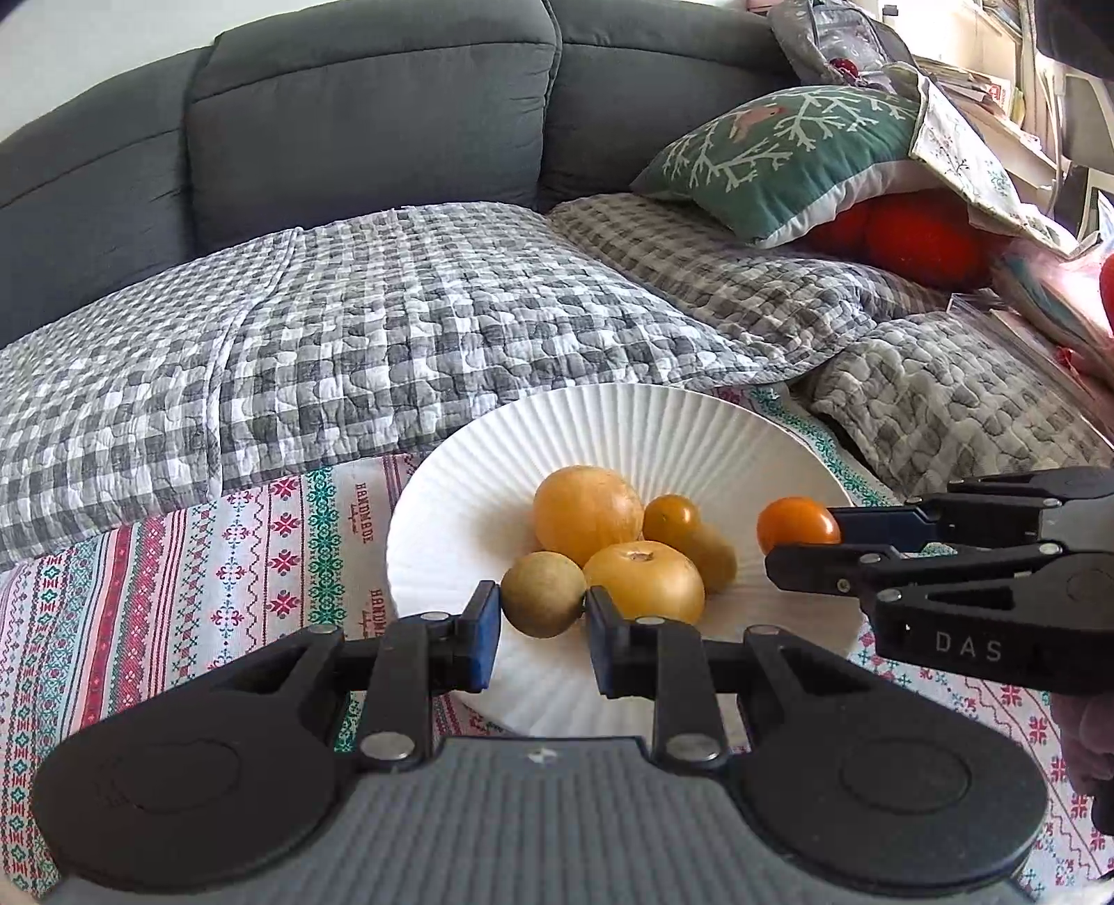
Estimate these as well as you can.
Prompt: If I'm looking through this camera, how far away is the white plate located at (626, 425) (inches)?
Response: 11.4 inches

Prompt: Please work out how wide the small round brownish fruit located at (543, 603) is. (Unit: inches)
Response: 1.0 inches

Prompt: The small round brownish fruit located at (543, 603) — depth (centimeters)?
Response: 14.4 centimeters

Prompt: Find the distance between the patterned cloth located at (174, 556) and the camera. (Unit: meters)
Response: 0.252 meters

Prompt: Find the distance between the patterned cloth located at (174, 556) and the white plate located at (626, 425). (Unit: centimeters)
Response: 28.1 centimeters

